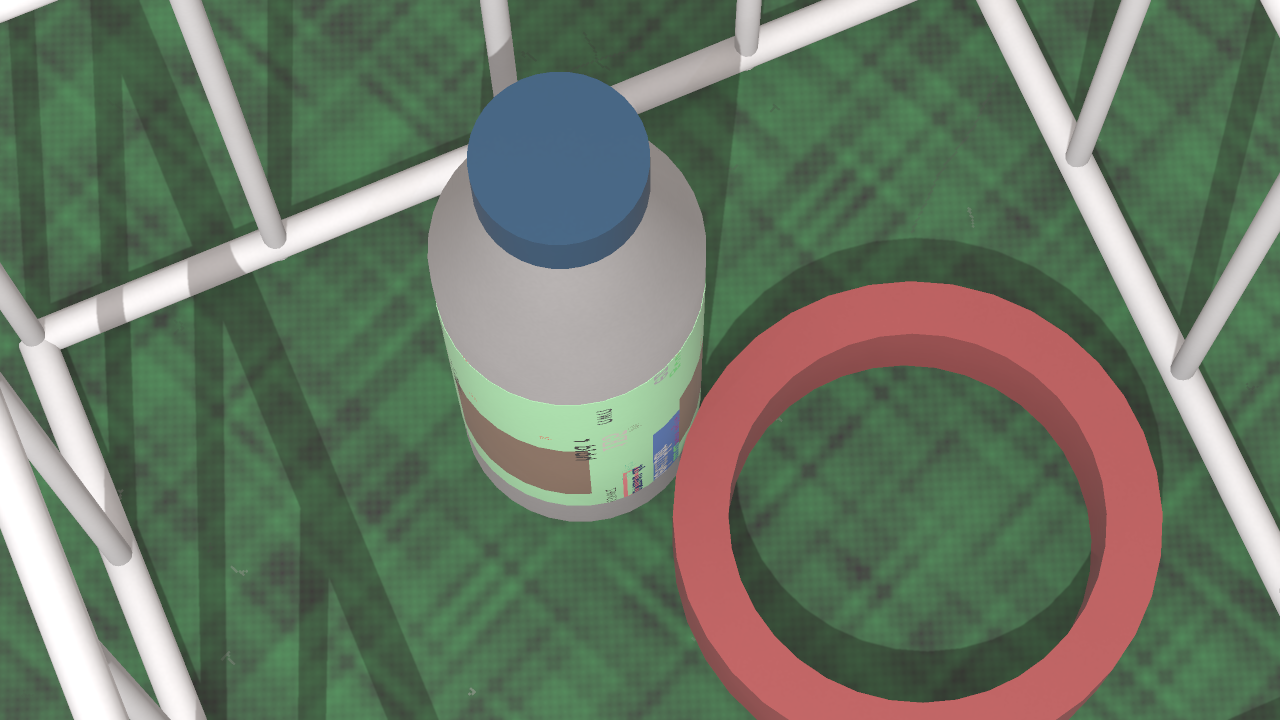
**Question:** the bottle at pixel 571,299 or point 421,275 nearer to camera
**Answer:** The bottle at pixel 571,299.

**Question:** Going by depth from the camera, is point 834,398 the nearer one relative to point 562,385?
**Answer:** No.

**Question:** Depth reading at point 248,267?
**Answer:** 678mm.

